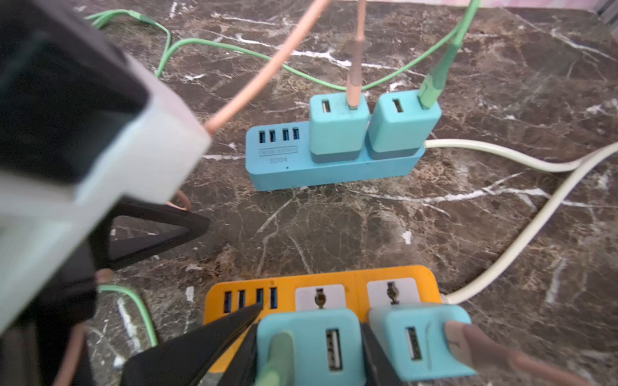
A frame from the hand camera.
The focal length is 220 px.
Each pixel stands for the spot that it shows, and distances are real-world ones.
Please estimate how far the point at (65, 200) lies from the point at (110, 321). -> ~7.3 in
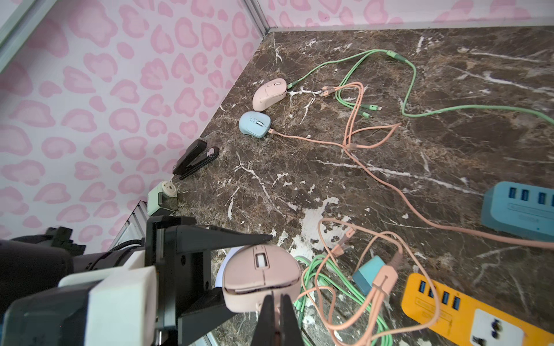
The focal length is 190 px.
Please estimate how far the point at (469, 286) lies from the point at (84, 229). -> ~35.2 in
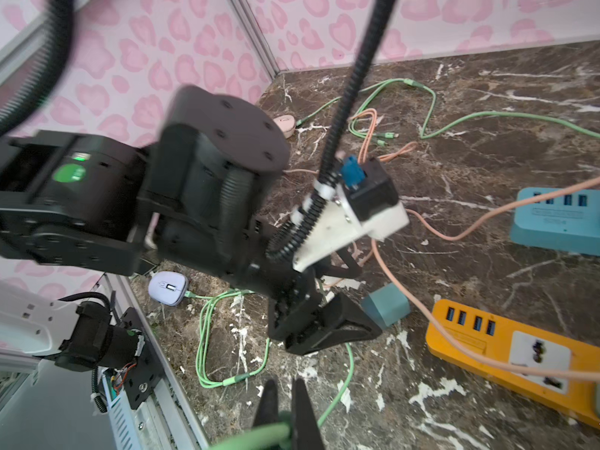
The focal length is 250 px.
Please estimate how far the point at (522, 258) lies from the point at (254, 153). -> ~12.2 in
